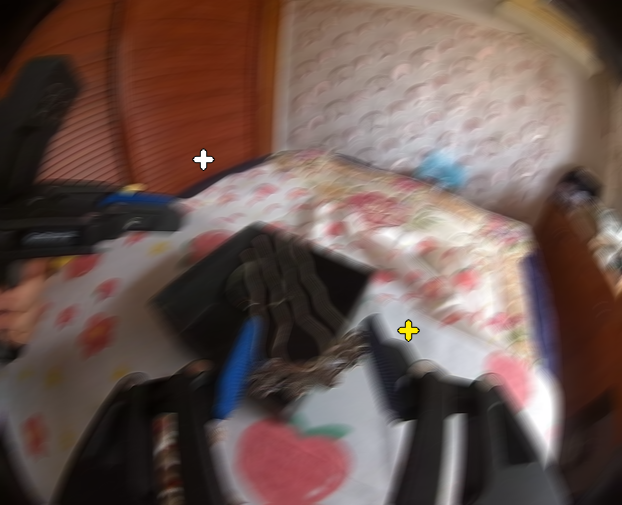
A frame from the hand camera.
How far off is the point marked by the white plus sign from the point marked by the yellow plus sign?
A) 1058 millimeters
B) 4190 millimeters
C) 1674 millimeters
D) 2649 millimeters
A) 1058 millimeters
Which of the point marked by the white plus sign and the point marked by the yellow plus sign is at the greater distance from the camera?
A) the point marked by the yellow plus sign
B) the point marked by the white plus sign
B) the point marked by the white plus sign
